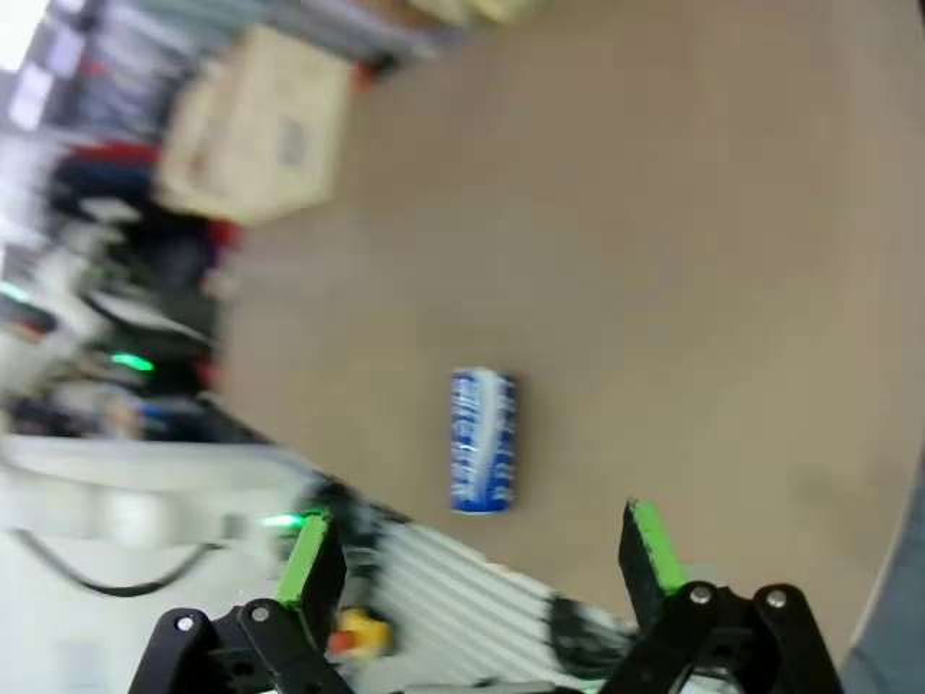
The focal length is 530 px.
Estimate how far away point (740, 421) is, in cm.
33.0
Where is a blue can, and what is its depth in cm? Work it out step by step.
Location: (483, 405)
Endpoints: (483, 369), (483, 512)
Apparent span = 512 - 369 = 143 px
True span ~ 12.4 cm
Depth = focal length * true span / apparent span = 530 * 12.4 / 143 = 46.0 cm
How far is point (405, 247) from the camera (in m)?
0.62
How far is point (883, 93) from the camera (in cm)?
24.6
